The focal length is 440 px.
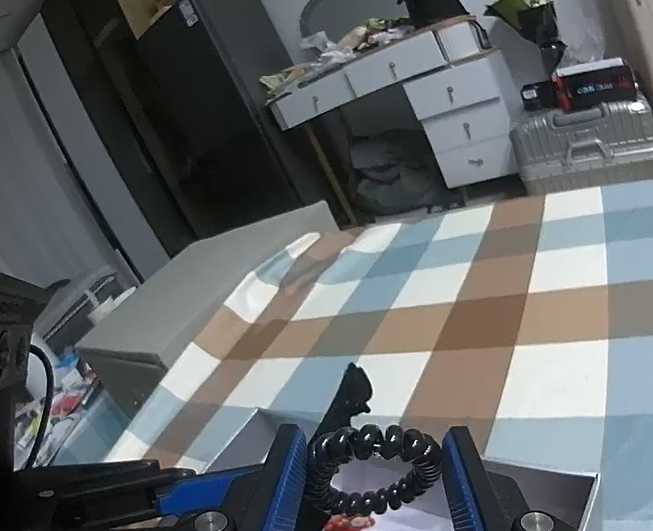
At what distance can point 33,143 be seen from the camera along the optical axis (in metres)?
2.83

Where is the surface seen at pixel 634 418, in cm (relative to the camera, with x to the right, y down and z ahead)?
(15.6, 7.4, 17.5)

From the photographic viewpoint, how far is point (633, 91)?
0.99 m

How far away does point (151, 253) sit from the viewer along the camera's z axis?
118.24 inches

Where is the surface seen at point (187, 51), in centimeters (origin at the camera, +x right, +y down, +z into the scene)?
(-67.9, -103.5, 187.7)

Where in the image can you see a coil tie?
[376,468]

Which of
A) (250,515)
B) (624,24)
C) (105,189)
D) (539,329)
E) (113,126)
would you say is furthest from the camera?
(105,189)

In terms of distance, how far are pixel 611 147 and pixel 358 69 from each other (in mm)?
964

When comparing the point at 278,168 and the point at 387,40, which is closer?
the point at 387,40

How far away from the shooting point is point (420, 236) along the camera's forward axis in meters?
0.51

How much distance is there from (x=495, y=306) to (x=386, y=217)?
65.61 inches

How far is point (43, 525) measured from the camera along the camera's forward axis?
11.7cm

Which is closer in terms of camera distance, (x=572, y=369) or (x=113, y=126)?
(x=572, y=369)

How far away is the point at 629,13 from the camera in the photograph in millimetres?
1014

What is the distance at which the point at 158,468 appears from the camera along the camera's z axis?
17.4 centimetres

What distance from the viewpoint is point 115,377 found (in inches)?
24.92

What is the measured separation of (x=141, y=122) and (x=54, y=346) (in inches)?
59.68

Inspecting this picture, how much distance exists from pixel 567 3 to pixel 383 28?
0.80 m
